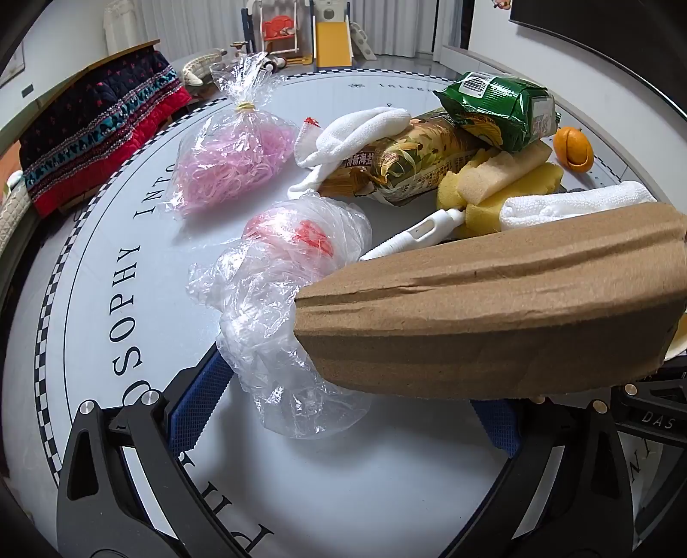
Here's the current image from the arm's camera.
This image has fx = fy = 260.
Measured from the camera, the spot at x=126, y=273 is 13.8 cm away.
The sponge at x=506, y=180 is at a depth of 12.2 cm.
The distance between the lens and the cardboard at x=494, y=301 is 4.3 cm.
The cardboard at x=494, y=301 and the white cloth at x=351, y=132 are 12.1 cm apart.
The nearer to the camera, of the spot at x=314, y=253 and the white cloth at x=351, y=132, is the spot at x=314, y=253.
Looking through the camera, the spot at x=392, y=207 is about 16.7 cm away.
